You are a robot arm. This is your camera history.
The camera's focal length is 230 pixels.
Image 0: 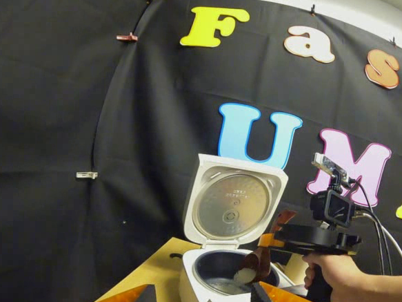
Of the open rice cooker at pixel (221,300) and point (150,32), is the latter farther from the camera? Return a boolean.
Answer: true
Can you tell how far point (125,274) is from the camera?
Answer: 87.9 centimeters
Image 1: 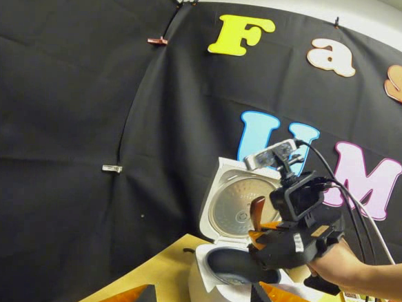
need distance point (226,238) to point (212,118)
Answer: 58.3 centimeters
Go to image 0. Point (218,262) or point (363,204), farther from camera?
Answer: point (363,204)
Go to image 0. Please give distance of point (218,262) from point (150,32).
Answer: 112.9 centimeters
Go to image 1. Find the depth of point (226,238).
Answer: 56.2 centimeters
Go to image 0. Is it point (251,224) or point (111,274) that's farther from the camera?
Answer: point (111,274)
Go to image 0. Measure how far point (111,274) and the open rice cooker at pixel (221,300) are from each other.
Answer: 86.6 centimeters
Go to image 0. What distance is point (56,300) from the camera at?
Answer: 59.2 centimeters
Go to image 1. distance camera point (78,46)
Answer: 63.2 centimeters
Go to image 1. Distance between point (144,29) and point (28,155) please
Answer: 80.9 centimeters
